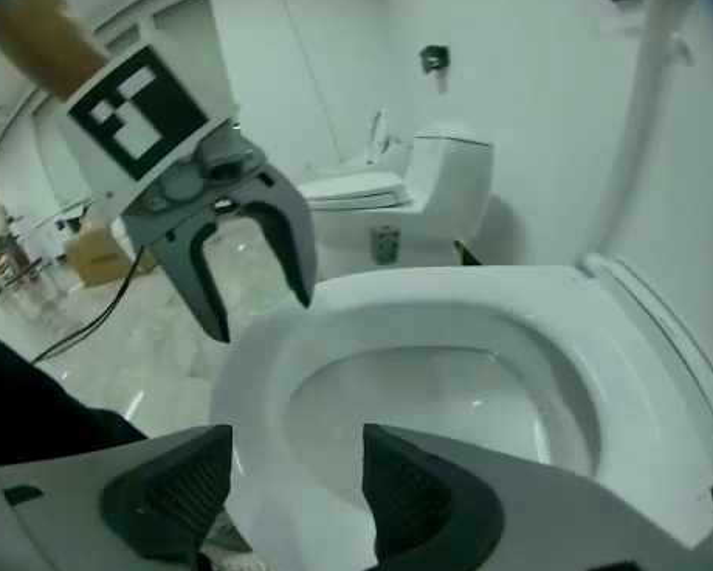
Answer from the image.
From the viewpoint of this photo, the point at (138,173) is 8.0 cm away.
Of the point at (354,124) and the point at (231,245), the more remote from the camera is the point at (354,124).
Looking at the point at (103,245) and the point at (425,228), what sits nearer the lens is the point at (425,228).
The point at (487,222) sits 101.1 cm from the camera.
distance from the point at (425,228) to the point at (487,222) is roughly 42.5 cm
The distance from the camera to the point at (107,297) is 99.2 cm.
